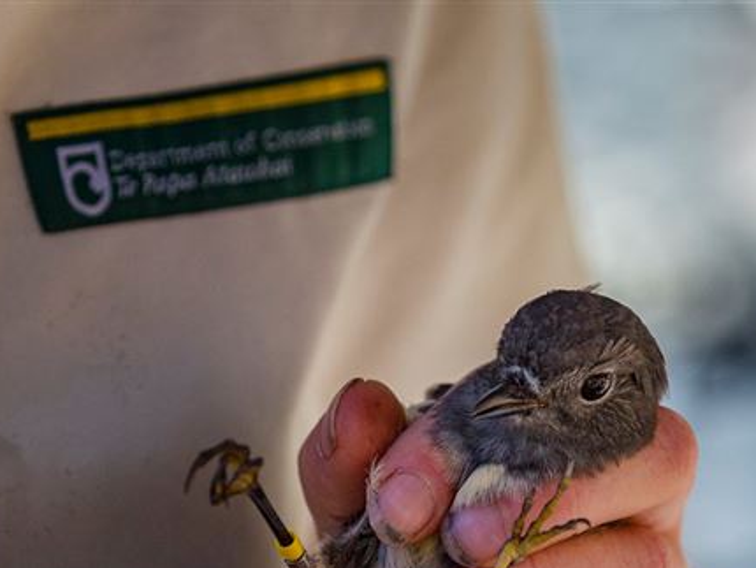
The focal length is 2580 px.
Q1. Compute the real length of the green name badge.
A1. 7.6 cm

